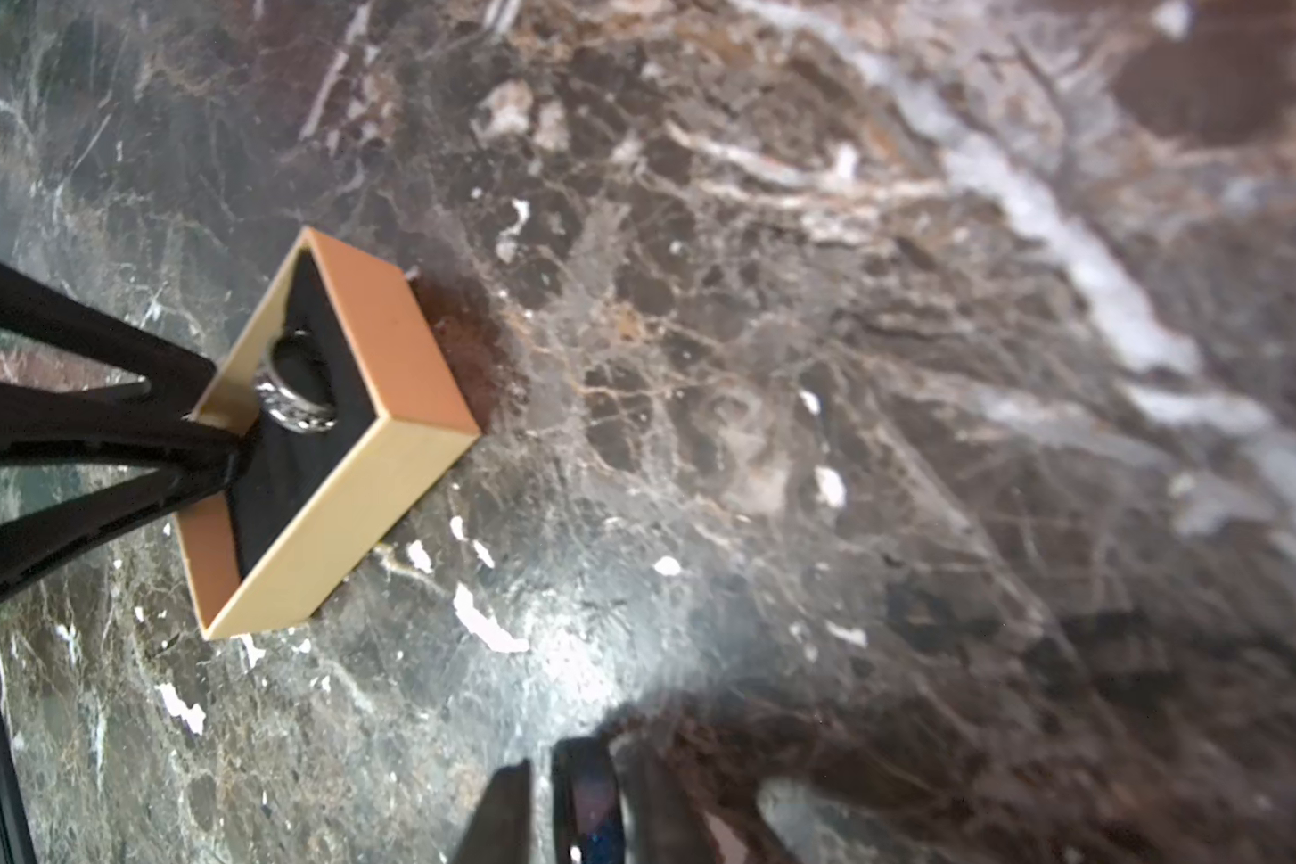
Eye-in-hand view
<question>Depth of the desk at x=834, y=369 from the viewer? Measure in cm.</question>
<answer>8.8 centimetres</answer>
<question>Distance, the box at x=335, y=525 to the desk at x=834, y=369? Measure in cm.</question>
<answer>9.7 centimetres</answer>
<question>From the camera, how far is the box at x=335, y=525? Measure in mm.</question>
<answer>124 millimetres</answer>
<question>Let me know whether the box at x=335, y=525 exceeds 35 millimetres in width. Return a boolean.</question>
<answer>true</answer>
